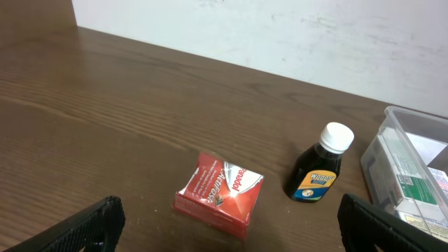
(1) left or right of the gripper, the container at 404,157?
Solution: Right!
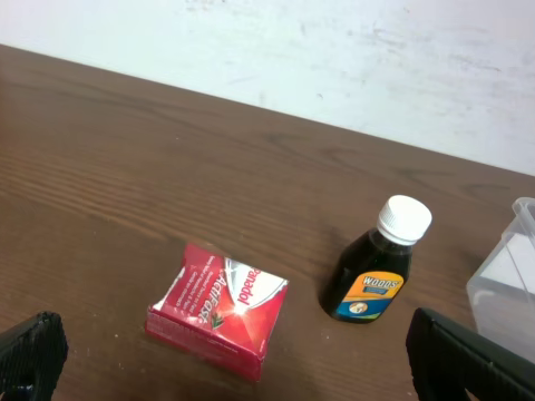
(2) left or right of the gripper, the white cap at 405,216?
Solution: Right!
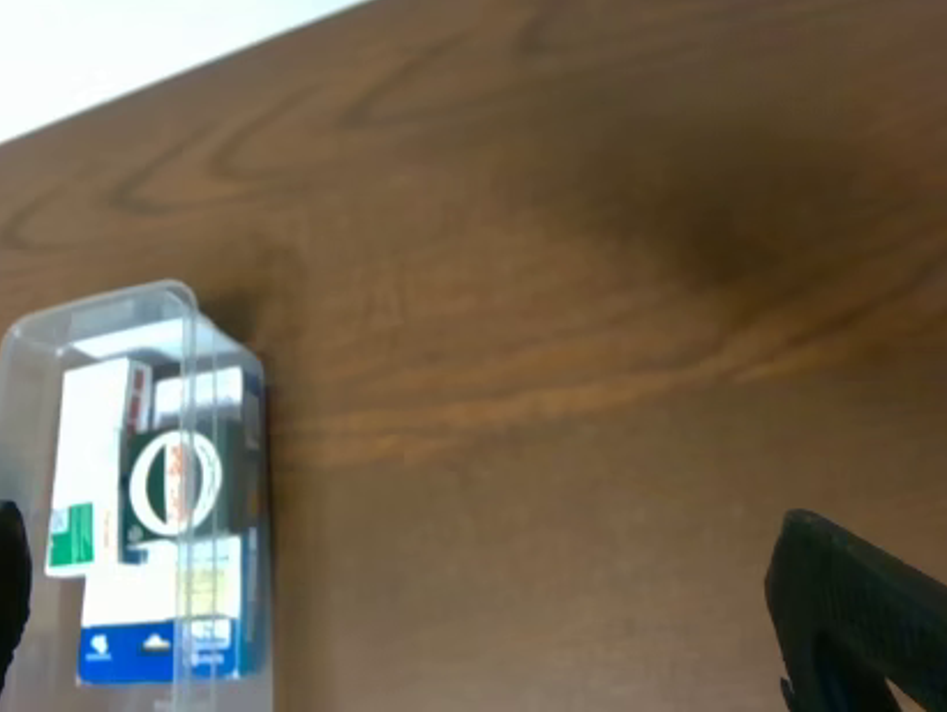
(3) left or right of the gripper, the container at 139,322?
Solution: Left!
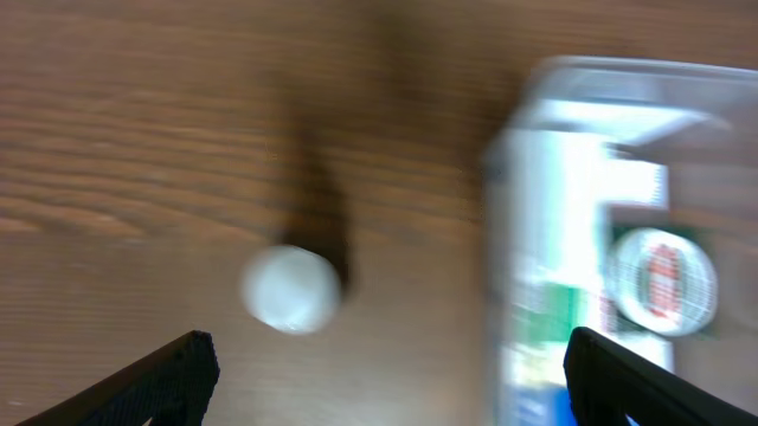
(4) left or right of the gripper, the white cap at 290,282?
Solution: Left!
